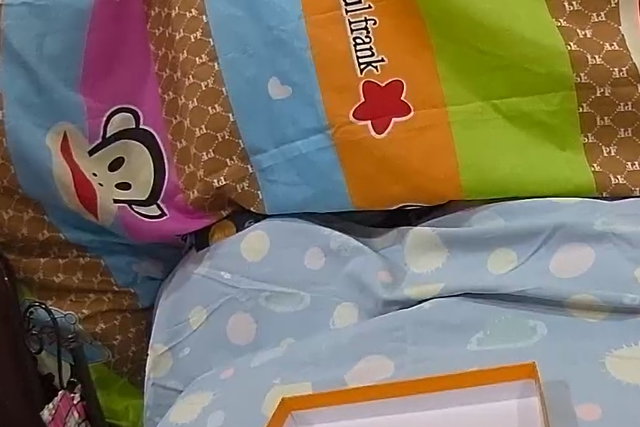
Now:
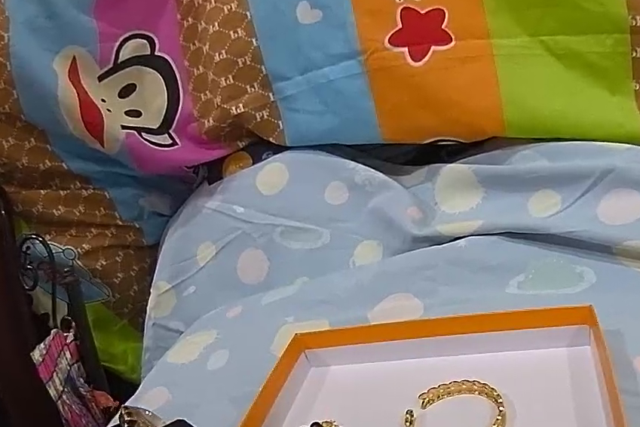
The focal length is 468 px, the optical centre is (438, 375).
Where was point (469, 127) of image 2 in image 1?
[430, 192]
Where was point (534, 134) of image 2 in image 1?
[490, 195]
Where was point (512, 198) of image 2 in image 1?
[473, 257]
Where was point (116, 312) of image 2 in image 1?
[116, 371]
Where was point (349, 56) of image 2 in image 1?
[318, 130]
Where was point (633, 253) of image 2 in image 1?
[581, 305]
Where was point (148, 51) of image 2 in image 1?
[133, 125]
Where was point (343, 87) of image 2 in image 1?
[315, 159]
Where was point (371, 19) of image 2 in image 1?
[336, 95]
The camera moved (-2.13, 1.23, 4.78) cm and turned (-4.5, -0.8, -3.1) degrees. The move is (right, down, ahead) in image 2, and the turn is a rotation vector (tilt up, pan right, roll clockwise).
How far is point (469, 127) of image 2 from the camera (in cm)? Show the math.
Match in image 1: (430, 192)
Lens distortion: too large to triangulate
Estimated depth ≈ 43.6 cm
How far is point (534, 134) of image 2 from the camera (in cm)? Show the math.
Match in image 1: (490, 195)
Lens distortion: too large to triangulate
Estimated depth ≈ 43.1 cm
